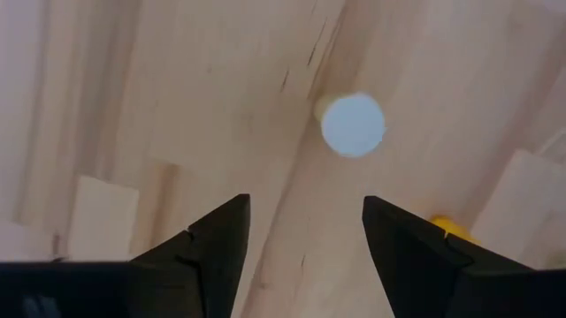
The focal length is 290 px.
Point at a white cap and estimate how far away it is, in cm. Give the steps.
Position in the image: (352, 120)
Opposite edges: (323, 136), (383, 116)
Span in the image = √((383 − 323)² + (136 − 116)²) = 63 px
True span ≈ 2.6 cm
Distance = focal length × true span ÷ span in the image = 290 × 2.6 ÷ 63 = 12.0 cm
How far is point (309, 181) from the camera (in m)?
0.194
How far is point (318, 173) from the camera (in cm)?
19.3
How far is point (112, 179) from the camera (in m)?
0.190
